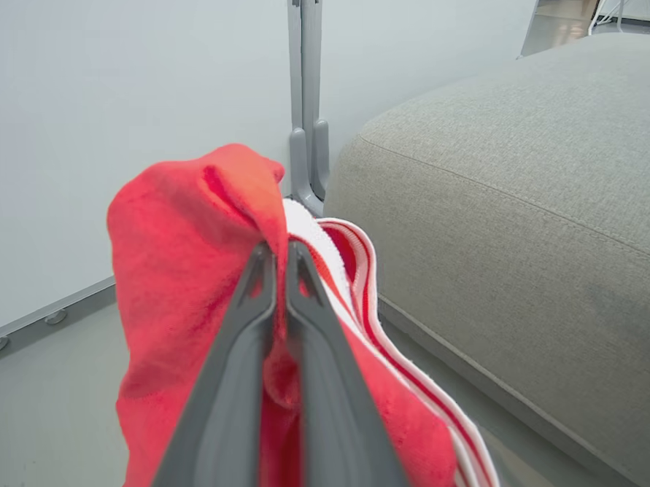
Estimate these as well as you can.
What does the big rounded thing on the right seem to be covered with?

It seems to be covered with a woven fabric.

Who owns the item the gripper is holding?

Can't tell from a photo.

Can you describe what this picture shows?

A dark gripper is holding a bunched piece of red cloth with white edging, in front of pale panels and beside a large grey upholstered piece.

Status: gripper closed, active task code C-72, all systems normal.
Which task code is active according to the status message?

The active task code is C-72.

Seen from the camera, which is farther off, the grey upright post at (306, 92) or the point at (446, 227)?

The grey upright post at (306, 92).

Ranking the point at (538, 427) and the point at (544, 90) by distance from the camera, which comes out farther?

The point at (544, 90).

